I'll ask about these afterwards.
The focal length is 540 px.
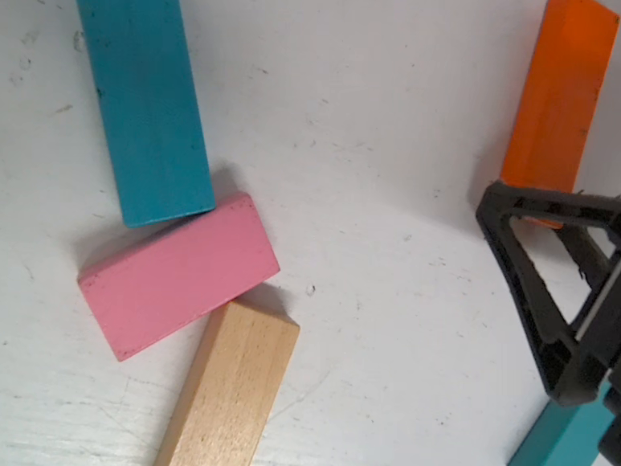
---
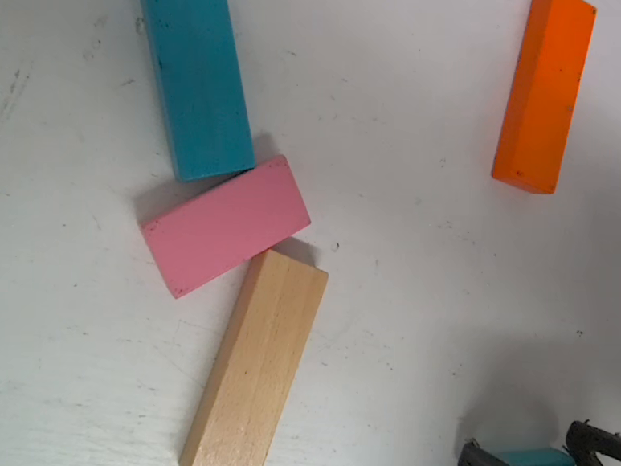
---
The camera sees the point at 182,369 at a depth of 0.213 meters.
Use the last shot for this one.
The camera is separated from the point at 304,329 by 0.215 meters.
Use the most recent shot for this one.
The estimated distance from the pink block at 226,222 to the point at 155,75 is 0.057 meters.
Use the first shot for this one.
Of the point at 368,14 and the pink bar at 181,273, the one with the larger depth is the point at 368,14.
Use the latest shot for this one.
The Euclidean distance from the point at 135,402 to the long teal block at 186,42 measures 0.127 meters.
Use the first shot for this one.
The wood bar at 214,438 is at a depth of 0.186 meters.
